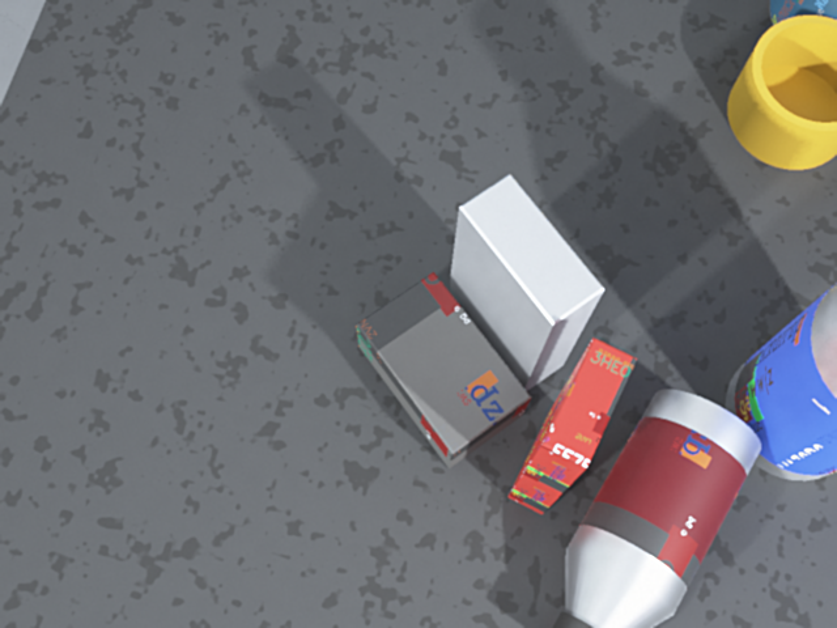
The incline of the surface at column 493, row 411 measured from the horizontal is 1 deg.
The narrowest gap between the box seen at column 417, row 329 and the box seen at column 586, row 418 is 0.011 meters.
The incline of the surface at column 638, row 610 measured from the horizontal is 40 deg.
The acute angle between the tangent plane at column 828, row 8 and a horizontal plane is 90 deg.
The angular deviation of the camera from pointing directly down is 19 deg.
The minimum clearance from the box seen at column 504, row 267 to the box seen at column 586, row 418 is 0.015 meters.
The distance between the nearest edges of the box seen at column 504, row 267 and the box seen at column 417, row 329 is 0.006 meters.
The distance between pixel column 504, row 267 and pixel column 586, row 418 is 0.072 meters.
